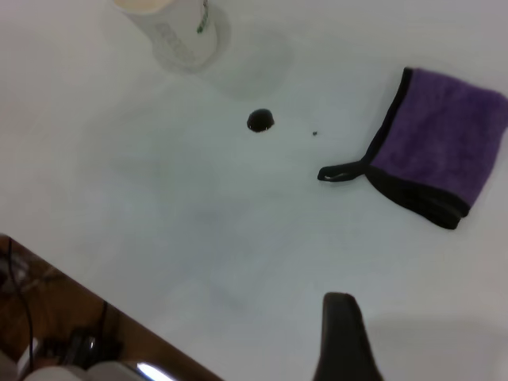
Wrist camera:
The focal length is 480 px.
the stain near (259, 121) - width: 2.8 cm
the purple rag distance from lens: 43.6 cm
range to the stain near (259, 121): 49.9 cm
